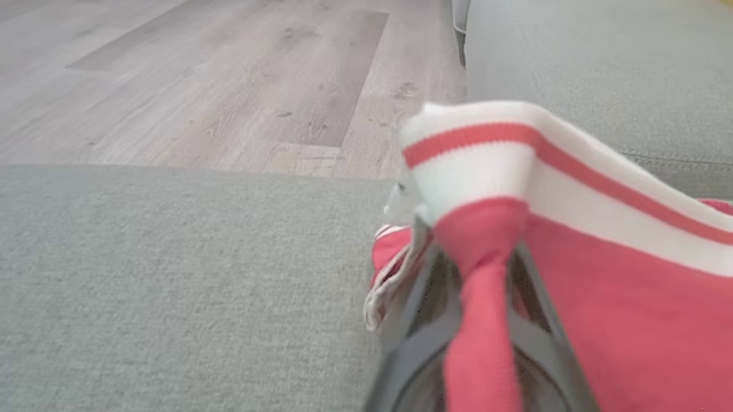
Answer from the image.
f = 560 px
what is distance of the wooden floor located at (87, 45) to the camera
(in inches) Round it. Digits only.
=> 67
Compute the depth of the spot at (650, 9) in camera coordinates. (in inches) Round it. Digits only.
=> 35
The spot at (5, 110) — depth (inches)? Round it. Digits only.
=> 51
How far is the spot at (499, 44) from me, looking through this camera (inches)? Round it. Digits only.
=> 35
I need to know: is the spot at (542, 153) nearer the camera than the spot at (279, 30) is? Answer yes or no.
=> yes
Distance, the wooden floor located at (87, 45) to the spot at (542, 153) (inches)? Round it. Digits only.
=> 72
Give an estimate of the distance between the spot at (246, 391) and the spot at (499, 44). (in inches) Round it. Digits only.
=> 31
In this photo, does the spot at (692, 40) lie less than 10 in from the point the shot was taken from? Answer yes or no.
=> no
